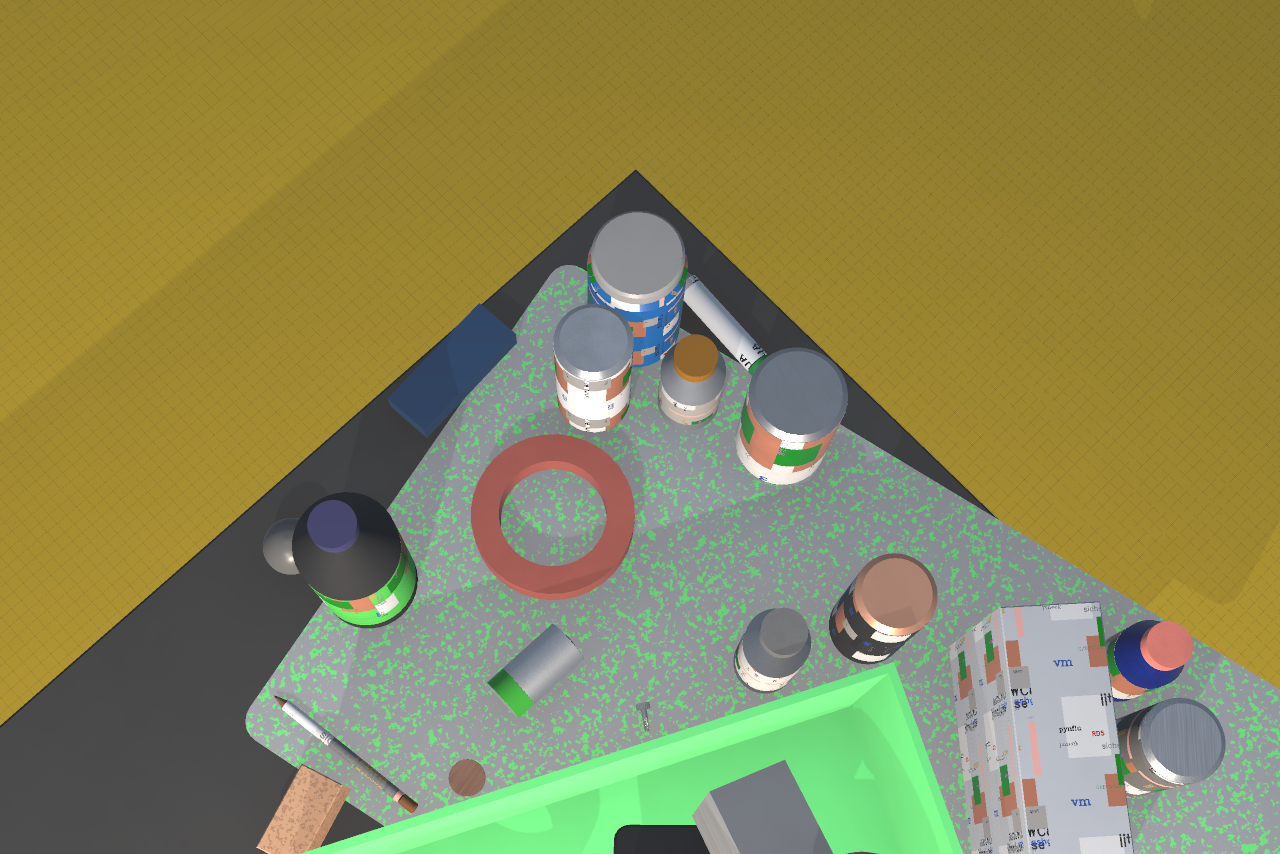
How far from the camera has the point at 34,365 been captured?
207.1 centimetres

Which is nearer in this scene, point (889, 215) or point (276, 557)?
point (276, 557)

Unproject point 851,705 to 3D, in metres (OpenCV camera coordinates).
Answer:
(0.146, 0.192, 1.188)

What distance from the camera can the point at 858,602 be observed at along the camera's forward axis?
3.567ft

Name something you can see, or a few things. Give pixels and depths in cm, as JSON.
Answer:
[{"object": "jar", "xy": [640, 279], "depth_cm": 112.9}, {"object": "can", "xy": [1169, 746], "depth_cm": 106.4}]

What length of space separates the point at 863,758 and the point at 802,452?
21.9 cm

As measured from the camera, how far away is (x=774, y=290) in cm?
212.1

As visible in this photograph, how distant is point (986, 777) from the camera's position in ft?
3.669

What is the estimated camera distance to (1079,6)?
7.349 feet

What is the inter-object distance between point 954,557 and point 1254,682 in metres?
0.226

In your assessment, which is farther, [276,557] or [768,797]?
[276,557]

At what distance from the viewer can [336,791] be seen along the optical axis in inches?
44.68

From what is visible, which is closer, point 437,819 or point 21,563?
point 437,819

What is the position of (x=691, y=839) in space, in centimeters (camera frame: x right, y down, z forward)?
(3.3, 26.8, 111.6)

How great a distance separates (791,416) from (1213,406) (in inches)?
44.64

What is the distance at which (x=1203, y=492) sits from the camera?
206.2 centimetres

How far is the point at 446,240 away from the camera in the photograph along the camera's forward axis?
2.128 meters

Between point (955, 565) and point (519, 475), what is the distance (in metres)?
0.318
